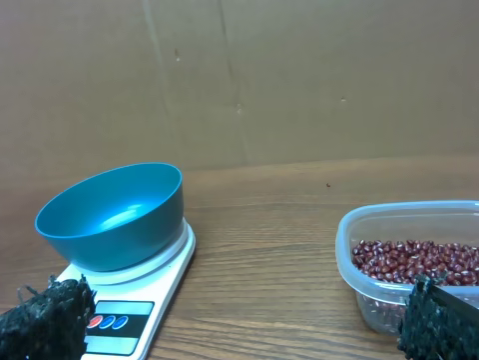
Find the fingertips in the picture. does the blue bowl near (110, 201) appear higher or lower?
In the picture, the blue bowl near (110, 201) appears higher than the fingertips.
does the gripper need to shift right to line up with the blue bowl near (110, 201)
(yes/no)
no
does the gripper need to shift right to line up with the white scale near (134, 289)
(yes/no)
no
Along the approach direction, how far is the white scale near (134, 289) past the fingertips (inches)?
7.5 in.
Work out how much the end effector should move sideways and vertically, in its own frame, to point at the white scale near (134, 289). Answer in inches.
You'd move 5.0 in to the left and 7.0 in down.
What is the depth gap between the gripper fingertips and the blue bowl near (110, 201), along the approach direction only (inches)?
About 12.5 in along the axis.
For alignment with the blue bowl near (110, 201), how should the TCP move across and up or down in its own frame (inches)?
In the gripper's frame, pointing the fingers straight at the blue bowl near (110, 201) calls for a shift of 7.8 in to the left and 5.6 in down.
